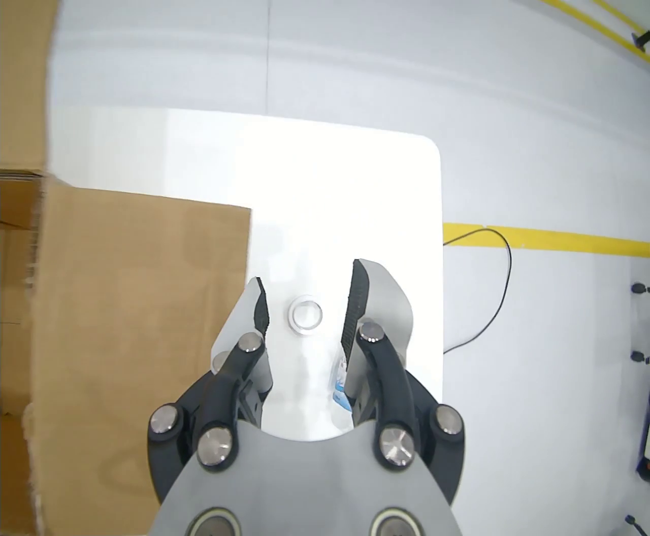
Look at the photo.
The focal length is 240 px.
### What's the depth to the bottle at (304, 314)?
approximately 0.317 meters

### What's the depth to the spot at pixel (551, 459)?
approximately 1.007 meters

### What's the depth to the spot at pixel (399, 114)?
approximately 1.018 meters

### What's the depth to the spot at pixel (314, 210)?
approximately 0.323 meters

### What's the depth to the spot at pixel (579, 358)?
approximately 1.049 meters

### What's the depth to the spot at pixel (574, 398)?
approximately 1.037 meters

